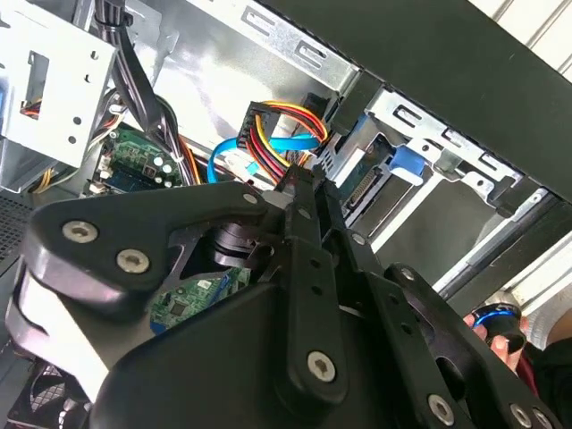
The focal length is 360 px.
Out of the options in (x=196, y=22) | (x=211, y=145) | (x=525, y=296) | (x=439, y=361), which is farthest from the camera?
(x=525, y=296)

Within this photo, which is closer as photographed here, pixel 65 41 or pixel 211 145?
pixel 65 41

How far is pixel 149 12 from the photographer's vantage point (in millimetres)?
219

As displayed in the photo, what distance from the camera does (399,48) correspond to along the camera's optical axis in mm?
126

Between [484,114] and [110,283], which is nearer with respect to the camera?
[110,283]

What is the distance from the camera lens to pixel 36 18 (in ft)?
0.43

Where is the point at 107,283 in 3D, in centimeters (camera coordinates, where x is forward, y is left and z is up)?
(6.2, 3.1, -1.3)

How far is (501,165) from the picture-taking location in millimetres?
156

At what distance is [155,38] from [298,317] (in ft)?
0.73

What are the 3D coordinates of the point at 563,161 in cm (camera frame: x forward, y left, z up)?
(15.0, -11.9, 2.2)

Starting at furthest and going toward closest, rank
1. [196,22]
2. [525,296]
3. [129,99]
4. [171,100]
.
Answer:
[525,296] > [171,100] > [196,22] > [129,99]

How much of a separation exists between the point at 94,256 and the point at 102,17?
13.5 cm

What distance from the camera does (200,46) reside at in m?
0.28

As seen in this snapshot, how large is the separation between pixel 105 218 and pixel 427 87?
0.12m

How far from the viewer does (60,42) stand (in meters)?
0.14

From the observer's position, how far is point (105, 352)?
6.1cm

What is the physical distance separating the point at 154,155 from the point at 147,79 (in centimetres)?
14.2

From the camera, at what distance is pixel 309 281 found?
84 mm

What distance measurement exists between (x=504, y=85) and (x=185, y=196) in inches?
4.88

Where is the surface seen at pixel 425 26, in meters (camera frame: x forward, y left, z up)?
(0.122, -0.049, 0.065)

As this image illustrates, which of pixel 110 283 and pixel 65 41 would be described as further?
pixel 65 41

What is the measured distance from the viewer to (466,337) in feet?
0.33
